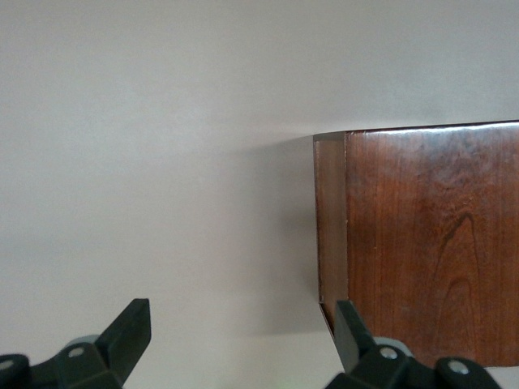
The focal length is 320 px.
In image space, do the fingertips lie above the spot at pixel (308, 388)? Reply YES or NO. YES
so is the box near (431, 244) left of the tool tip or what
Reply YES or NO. NO
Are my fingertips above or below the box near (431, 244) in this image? below
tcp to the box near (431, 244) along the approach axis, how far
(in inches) around 9.6 in
